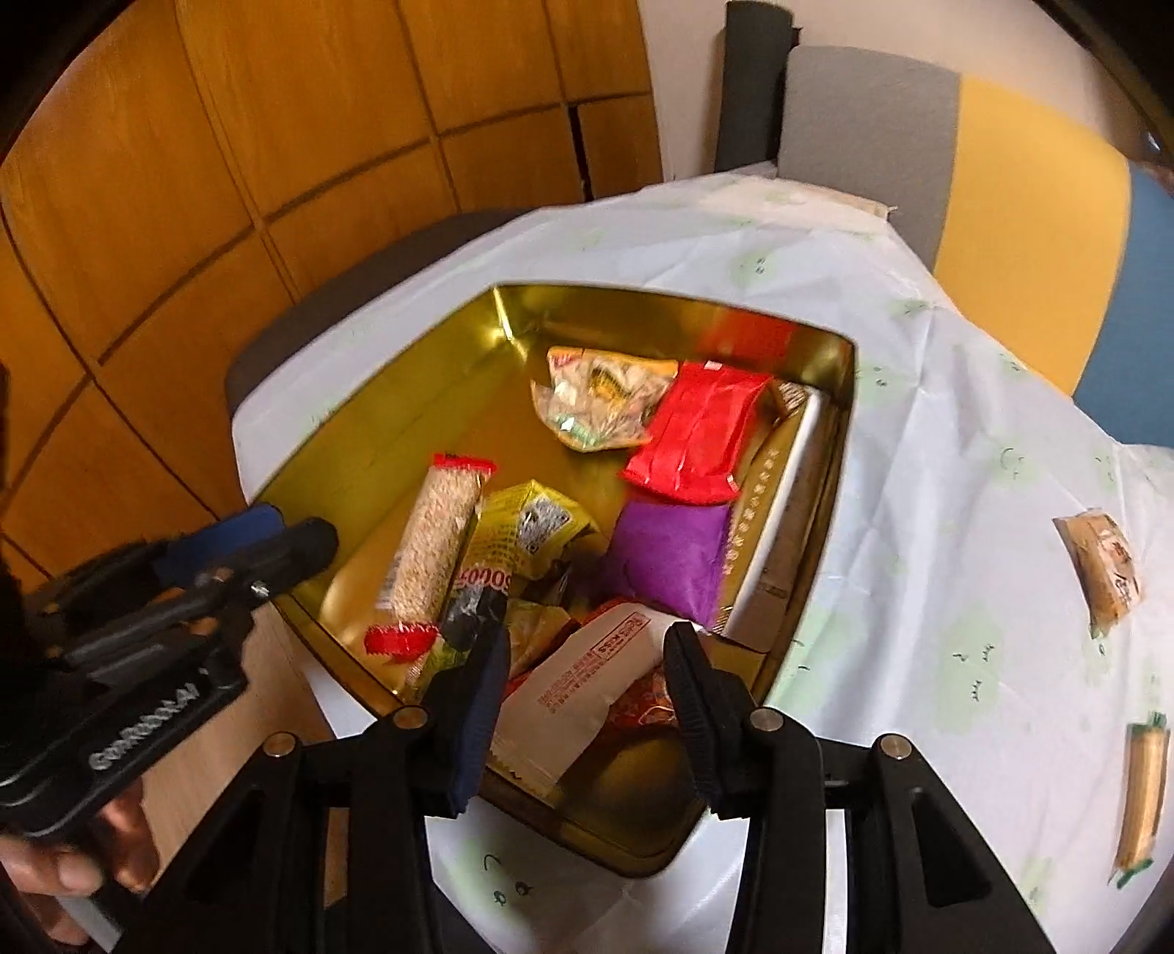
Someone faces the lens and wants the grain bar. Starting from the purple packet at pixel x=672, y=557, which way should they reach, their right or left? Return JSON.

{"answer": "right"}

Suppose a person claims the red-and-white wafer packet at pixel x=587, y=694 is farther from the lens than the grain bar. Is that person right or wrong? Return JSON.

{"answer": "wrong"}

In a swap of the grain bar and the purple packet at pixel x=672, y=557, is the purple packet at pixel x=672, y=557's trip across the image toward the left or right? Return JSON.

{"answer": "left"}

